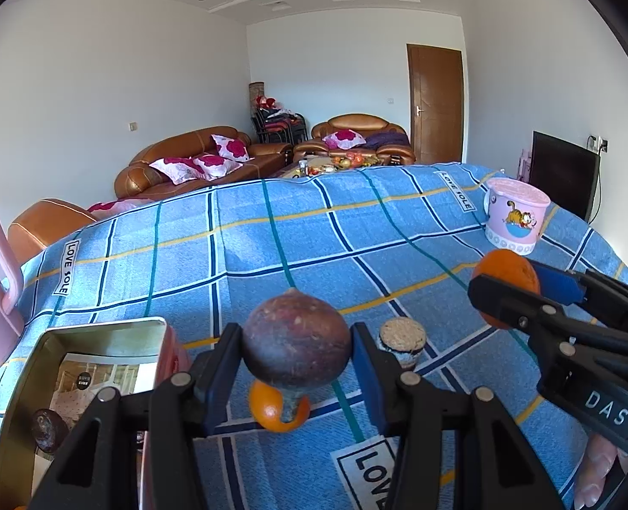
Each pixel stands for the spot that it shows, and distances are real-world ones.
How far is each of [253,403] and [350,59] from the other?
14.497ft

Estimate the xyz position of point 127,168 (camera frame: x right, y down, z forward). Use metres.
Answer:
(-1.687, -0.813, 1.852)

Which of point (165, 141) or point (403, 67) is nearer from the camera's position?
point (165, 141)

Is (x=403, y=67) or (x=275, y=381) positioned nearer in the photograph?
(x=275, y=381)

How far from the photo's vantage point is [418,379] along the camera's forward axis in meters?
0.075

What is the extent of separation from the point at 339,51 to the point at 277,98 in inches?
52.01

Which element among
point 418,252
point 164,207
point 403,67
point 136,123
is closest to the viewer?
point 418,252

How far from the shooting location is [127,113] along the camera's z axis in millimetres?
1799

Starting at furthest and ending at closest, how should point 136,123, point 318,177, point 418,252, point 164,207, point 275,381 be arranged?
point 136,123 > point 318,177 > point 164,207 > point 418,252 > point 275,381

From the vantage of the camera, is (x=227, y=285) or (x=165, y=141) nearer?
(x=227, y=285)

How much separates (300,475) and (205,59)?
4014 millimetres

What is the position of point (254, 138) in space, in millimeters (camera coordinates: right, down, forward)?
(-926, -1896, 3841)

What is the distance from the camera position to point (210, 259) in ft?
0.921

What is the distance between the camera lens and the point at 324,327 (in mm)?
101

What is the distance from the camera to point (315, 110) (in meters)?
3.740

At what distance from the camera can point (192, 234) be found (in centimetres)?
30.4

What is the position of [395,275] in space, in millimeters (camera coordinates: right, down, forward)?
(82, 21, 255)

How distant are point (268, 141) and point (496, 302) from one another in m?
3.980

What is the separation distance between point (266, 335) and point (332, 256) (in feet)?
0.650

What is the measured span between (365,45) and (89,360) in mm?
4522

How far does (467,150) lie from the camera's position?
3.481 m

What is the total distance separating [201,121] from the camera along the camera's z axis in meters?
2.826

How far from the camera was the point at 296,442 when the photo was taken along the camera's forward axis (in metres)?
0.124
